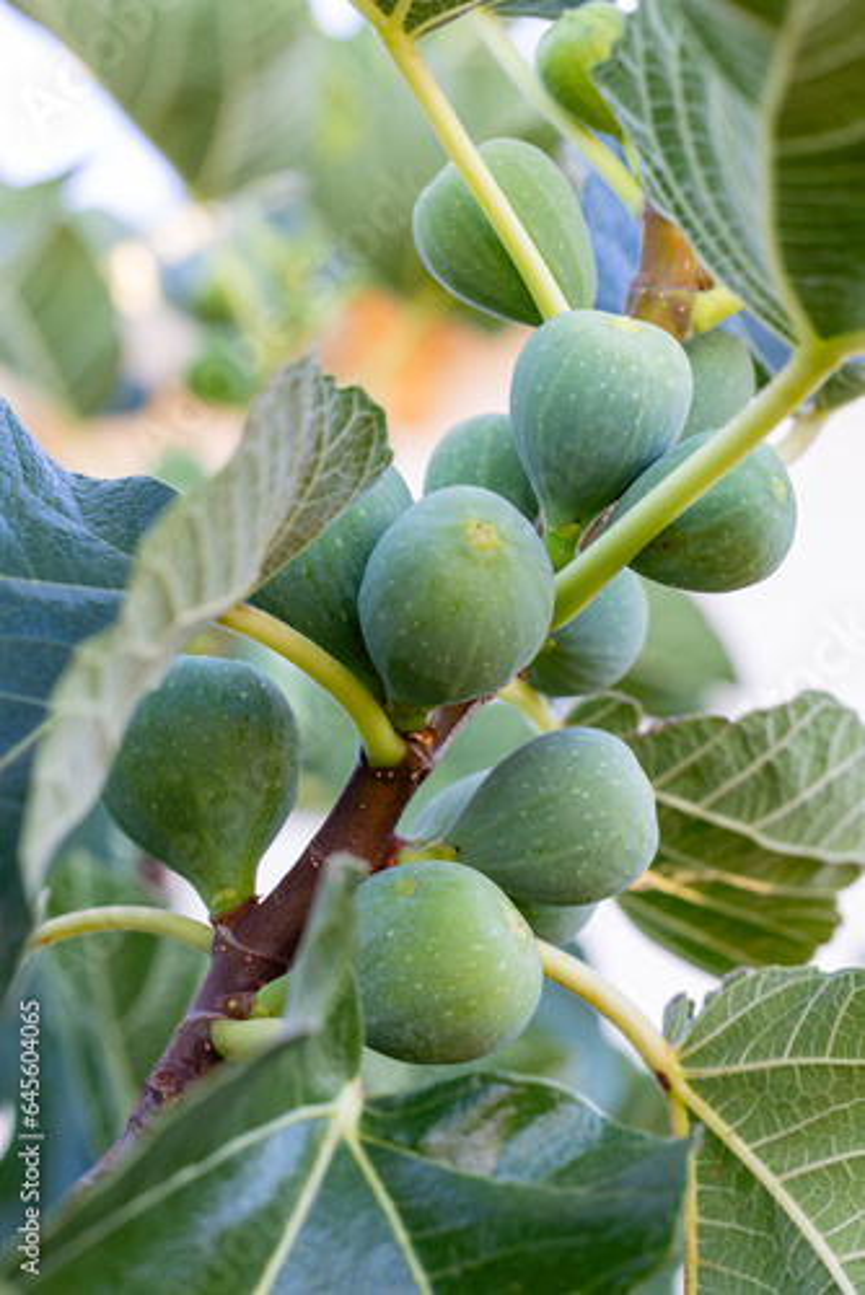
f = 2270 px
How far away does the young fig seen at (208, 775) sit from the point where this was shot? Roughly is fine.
42 centimeters
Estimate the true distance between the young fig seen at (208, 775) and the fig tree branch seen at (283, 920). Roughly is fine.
3 centimeters
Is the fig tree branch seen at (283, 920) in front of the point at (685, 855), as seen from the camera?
yes
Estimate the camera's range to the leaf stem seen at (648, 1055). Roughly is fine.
46 centimeters
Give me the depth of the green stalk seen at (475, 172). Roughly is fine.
44 centimeters
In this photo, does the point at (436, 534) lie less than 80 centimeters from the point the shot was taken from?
yes
